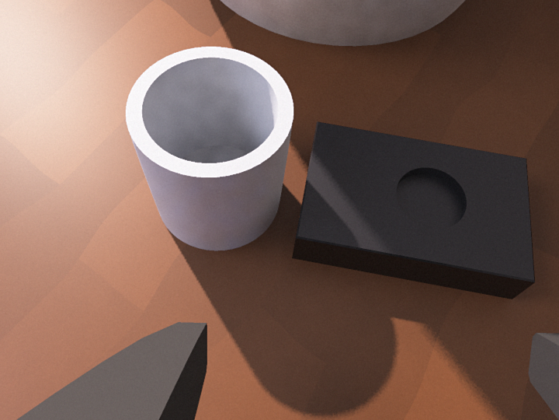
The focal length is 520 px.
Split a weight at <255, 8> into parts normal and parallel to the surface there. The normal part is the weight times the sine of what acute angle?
20°

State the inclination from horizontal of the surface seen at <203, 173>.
2°

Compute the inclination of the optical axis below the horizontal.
61°

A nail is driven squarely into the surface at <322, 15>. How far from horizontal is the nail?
19°

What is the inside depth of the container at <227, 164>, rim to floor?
4.2 cm

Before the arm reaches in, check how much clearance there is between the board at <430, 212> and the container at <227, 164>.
0.7 cm

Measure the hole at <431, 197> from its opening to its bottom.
0.4 cm

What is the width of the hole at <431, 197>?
2.3 cm

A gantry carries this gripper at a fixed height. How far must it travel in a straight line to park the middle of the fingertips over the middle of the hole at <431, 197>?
6.3 cm

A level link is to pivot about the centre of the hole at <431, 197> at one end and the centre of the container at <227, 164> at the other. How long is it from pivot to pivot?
7.1 cm

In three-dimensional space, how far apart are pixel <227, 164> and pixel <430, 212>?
7.5 cm

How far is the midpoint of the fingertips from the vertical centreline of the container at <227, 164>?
7.5 cm

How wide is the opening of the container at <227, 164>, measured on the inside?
3.7 cm

